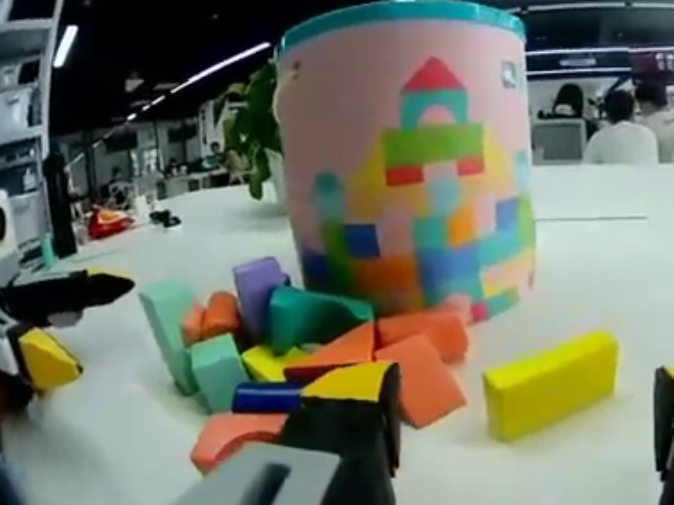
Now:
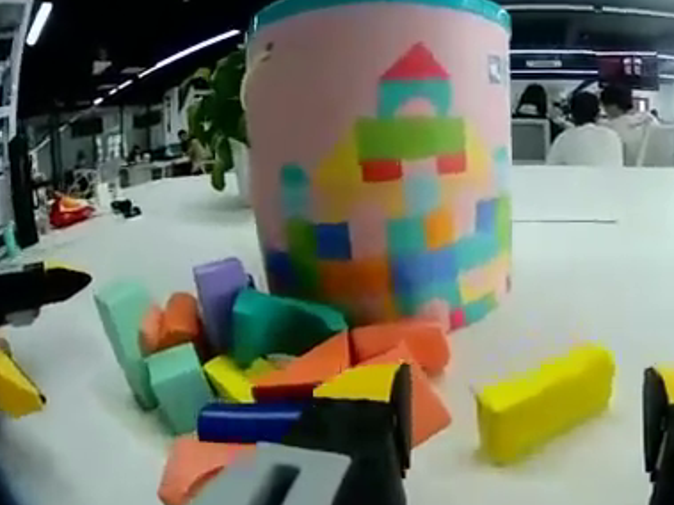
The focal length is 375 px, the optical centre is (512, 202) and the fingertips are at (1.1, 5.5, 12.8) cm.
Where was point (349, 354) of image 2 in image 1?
[373, 342]
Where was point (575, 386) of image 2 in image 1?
[581, 371]
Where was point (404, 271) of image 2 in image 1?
[429, 267]
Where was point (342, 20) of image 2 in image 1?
[363, 38]
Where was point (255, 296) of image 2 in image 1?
[291, 291]
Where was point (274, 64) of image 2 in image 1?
[302, 82]
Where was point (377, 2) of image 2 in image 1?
[395, 20]
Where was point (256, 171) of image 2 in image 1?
[291, 180]
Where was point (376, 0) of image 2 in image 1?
[393, 19]
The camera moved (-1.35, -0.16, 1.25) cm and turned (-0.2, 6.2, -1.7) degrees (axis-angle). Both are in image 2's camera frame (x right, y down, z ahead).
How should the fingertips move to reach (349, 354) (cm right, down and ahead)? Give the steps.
In image 1: (373, 342)
Lens distortion: too large to triangulate
Depth by eye ≈ 14.6 cm
Right of the camera ≈ -7.3 cm
Down from the camera ≈ 6.8 cm
From the fingertips = (right, down, depth) - fingertips = (-7.3, 6.8, 14.6) - (1.1, 5.5, 12.8) = (-8.4, 1.3, 1.8) cm
Would closing now pinch that exact spot? no
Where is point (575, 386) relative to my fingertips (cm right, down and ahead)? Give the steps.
In image 1: (581, 371)
Lens distortion: large, but it mostly cancels out here
Corrected for the turn = (581, 371) rotated by (0.2, -6.2, 1.7) degrees = (535, 369)
Shift in x = 535 - 575 = -40 px
Pixels from centre = 535 - 512 = 23 px
Depth = (focal length * move right - pixels from centre * move ahead) / shift = (375 * (-1.35) - 23 * 1.25) / (-40) = (-506.25 - 28.75) / (-40) = -535 / (-40) = 13.4 cm
Right of the camera ≈ 2.5 cm
Down from the camera ≈ 7.3 cm
From the fingertips = (right, down, depth) - fingertips = (2.5, 7.3, 13.4) - (1.1, 5.5, 12.8) = (1.4, 1.8, 0.6) cm
Would closing now pinch that exact spot? maybe
